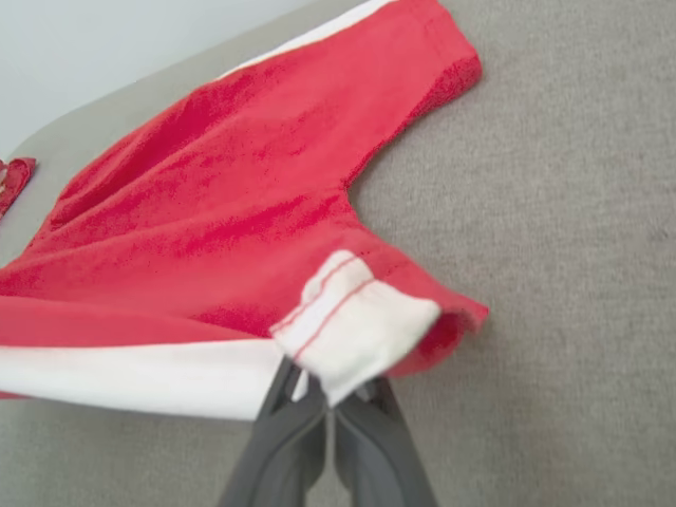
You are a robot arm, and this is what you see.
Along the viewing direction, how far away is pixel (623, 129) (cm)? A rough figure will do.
roughly 22cm
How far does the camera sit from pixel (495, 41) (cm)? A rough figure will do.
roughly 29cm
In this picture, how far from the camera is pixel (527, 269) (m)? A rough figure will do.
roughly 0.21m
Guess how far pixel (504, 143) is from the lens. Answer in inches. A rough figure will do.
roughly 10in
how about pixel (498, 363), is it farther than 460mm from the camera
no
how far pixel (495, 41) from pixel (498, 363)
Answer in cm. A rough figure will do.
roughly 18cm
